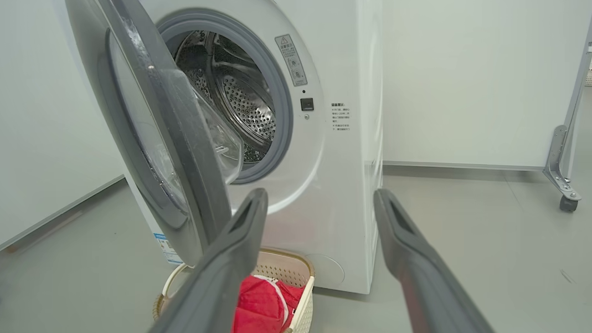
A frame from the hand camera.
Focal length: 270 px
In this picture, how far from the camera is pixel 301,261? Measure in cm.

58.7 cm

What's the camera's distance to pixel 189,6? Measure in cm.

47.3 cm

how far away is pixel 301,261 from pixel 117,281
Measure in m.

0.632 m

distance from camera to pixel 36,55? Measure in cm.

113.6 cm

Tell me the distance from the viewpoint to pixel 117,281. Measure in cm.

82.2 cm

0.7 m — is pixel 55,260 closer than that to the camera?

no

